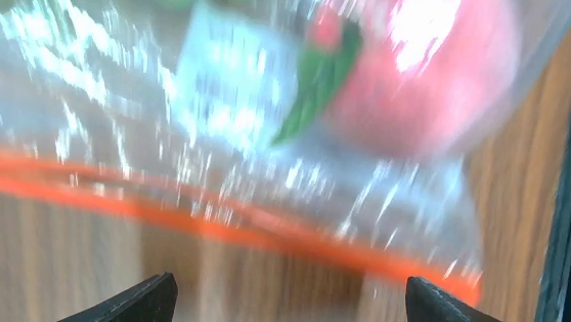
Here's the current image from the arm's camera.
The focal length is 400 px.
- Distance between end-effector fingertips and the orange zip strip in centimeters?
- My estimate: 12.3 cm.
